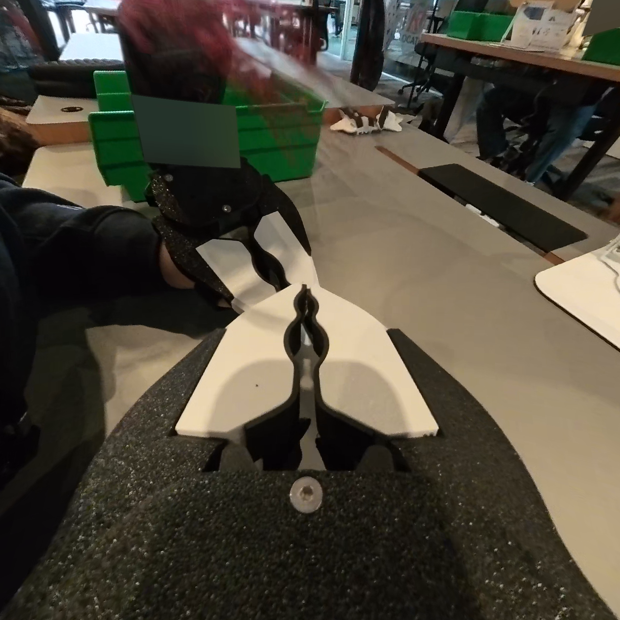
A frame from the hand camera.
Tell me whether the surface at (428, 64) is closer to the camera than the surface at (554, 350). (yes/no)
no
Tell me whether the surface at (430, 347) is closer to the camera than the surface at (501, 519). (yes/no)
no
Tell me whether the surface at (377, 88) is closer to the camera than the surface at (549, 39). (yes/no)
no
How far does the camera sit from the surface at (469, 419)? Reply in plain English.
Relative to the camera, the surface at (469, 419) sits at a depth of 6.6cm.
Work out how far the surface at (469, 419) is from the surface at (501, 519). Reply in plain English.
Going straight from the surface at (469, 419) to the surface at (501, 519) covers 2.1cm.
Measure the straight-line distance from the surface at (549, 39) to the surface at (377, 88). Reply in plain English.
The segment joining the surface at (549, 39) and the surface at (377, 88) has a length of 322.6cm.
